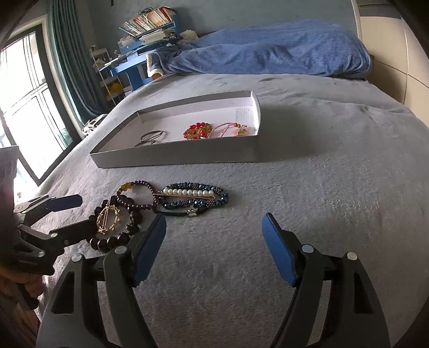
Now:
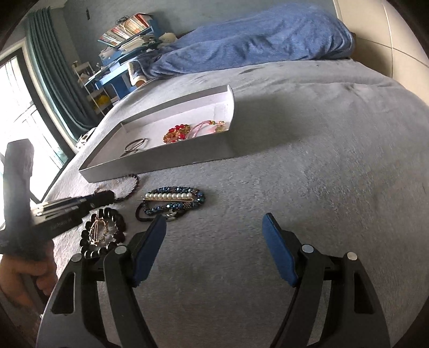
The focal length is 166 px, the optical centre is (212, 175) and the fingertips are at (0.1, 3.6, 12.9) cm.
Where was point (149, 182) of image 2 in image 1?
[167, 175]
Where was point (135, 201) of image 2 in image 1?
[151, 193]
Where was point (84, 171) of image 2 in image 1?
[95, 155]
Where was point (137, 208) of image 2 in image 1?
[154, 200]
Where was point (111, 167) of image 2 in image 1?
[124, 155]
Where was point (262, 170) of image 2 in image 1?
[284, 178]
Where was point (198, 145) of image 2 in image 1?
[222, 145]
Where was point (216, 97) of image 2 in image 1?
[238, 101]
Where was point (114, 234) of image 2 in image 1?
[128, 225]
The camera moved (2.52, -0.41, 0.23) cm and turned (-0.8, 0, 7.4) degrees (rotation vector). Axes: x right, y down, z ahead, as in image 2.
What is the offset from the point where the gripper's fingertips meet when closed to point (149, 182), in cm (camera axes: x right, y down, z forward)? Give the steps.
Same point in image 1: (167, 175)
Lens distortion: too large to triangulate
Depth ≈ 20.8 cm
Right of the camera ≈ -8.4 cm
Down from the camera ≈ 0.8 cm
From the fingertips = (right, down, depth) - fingertips = (-8.4, 0.8, 20.8) - (0.1, 3.6, 12.9) = (-8.5, -2.8, 7.9) cm
Is that point where the fingertips would close? no
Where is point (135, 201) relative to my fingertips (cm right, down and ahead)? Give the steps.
Same point in image 1: (151, 193)
Lens distortion: too large to triangulate
Depth ≈ 18.9 cm
Right of the camera ≈ -9.7 cm
Down from the camera ≈ 3.2 cm
From the fingertips = (right, down, depth) - fingertips = (-9.7, 3.2, 18.9) - (0.1, 3.6, 12.9) = (-9.8, -0.4, 6.0) cm
Is that point where the fingertips would close? no
